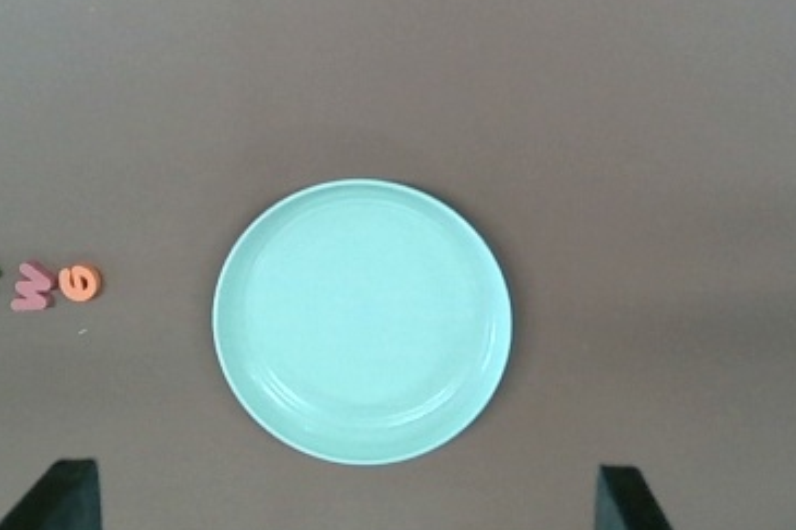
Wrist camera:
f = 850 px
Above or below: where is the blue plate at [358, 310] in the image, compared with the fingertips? above
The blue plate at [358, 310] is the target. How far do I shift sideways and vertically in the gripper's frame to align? left 2.1 cm, down 7.9 cm
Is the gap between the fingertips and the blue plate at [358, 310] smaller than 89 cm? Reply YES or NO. YES
